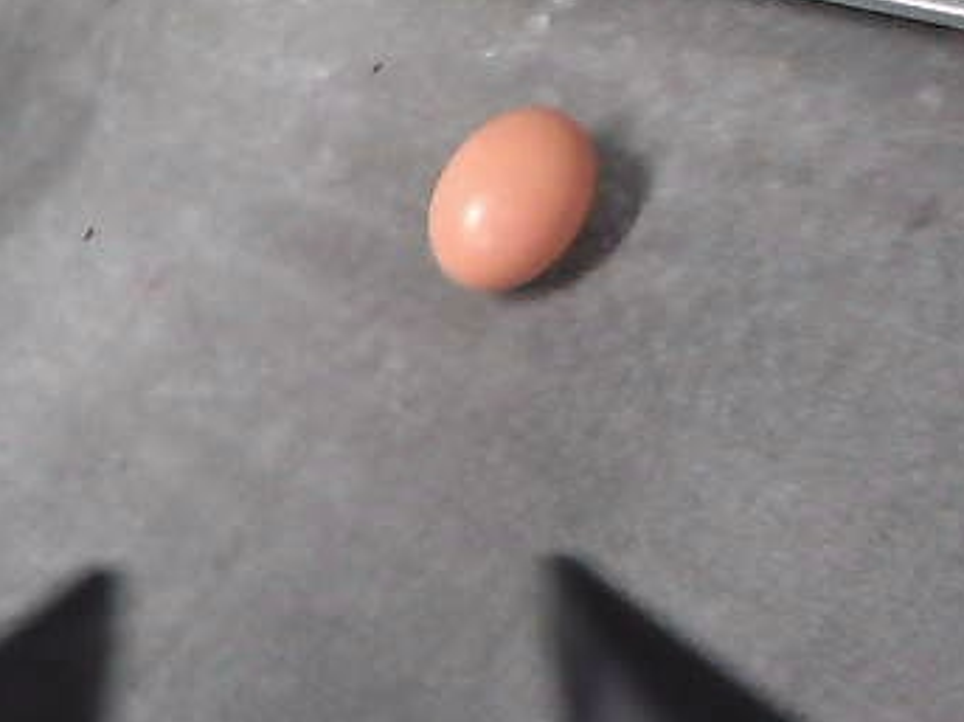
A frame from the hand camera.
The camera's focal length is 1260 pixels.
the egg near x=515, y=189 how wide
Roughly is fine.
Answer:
4 cm.
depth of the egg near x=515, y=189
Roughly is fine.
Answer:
35 cm.
